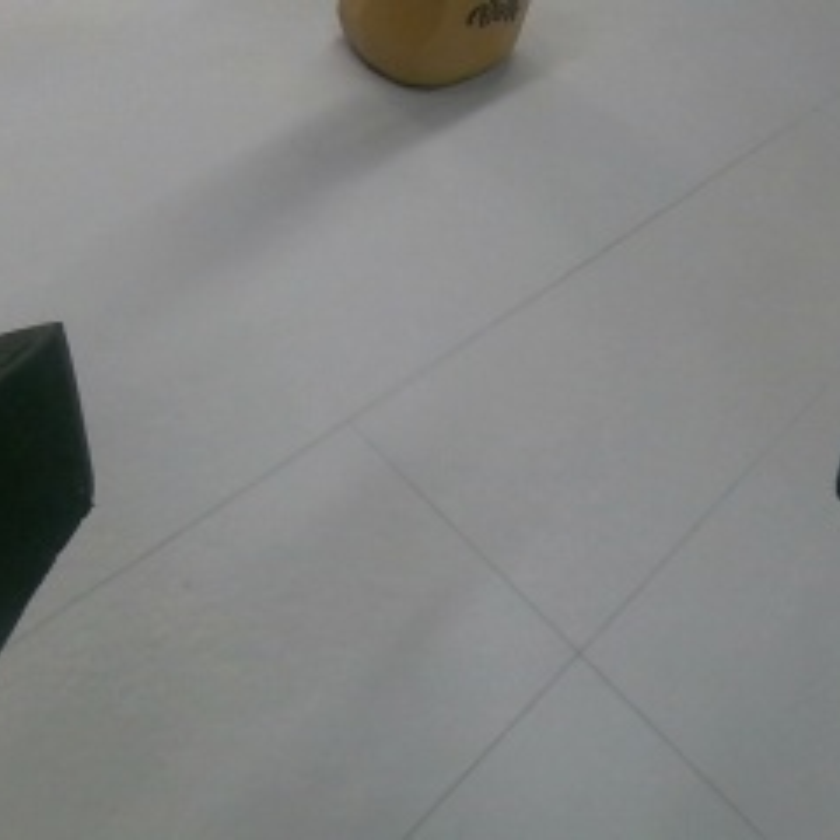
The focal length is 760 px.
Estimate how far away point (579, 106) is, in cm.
34.5
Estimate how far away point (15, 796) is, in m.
0.160
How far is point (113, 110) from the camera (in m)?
0.296
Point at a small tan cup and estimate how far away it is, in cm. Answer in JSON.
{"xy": [428, 43], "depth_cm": 31.2}
